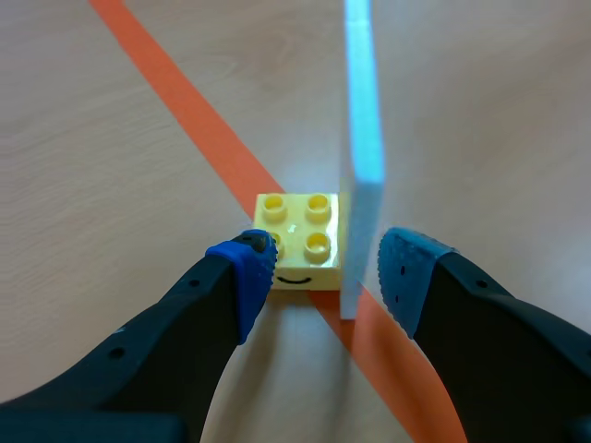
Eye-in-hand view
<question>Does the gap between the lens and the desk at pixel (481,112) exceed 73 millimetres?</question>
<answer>yes</answer>
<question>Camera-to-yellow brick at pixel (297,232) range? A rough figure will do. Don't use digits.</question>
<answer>one hundred forty-five millimetres</answer>
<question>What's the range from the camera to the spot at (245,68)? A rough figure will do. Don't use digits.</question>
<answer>two hundred seven millimetres</answer>
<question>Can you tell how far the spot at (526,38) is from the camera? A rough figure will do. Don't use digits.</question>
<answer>two hundred fourteen millimetres</answer>
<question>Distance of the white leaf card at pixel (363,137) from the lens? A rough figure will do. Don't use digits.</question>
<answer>sixty-seven millimetres</answer>
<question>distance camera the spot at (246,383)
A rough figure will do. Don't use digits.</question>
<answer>one hundred nineteen millimetres</answer>
